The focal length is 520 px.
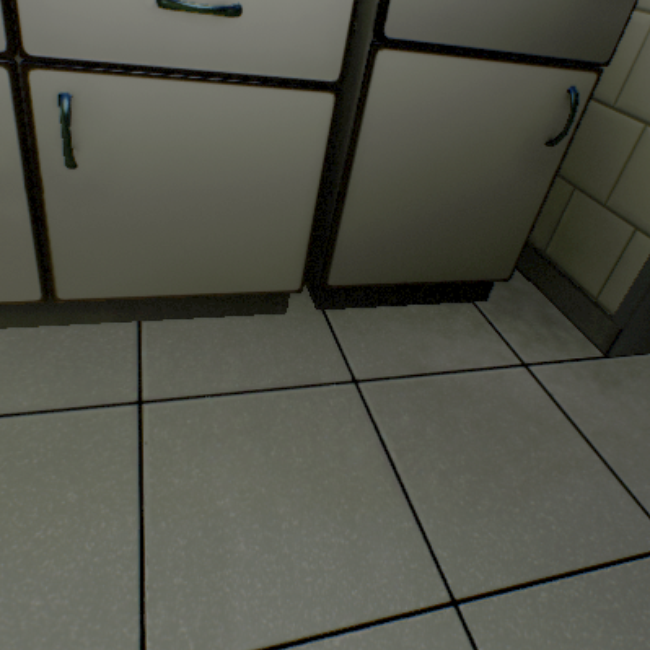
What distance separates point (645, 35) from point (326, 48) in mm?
959

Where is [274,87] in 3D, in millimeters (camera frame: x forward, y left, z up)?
(990, 102, 481)

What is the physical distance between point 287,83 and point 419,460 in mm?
833

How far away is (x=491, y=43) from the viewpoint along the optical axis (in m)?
1.06

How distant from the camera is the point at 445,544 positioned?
104 centimetres

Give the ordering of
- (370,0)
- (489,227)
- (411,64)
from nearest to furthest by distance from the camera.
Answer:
(370,0)
(411,64)
(489,227)

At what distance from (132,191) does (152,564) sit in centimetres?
69

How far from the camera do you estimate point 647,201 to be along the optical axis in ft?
4.59

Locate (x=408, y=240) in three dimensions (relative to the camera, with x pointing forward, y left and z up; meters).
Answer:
(1.37, -0.22, 0.23)

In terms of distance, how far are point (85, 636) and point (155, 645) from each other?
103mm

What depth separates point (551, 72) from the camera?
3.80ft

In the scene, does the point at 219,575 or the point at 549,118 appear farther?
the point at 549,118

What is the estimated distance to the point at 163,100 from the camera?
95cm

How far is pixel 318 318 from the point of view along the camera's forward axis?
1468 millimetres

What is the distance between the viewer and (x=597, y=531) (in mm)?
1119

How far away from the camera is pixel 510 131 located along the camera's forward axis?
123cm

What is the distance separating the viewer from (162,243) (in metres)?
1.15

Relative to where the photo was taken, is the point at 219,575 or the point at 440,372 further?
the point at 440,372

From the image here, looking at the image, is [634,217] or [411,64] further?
[634,217]

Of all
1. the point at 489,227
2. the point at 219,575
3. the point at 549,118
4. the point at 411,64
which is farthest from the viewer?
the point at 489,227

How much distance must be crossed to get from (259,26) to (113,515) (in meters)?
0.92

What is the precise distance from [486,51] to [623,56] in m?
0.62

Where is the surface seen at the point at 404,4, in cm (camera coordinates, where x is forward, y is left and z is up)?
(95, -16, 63)
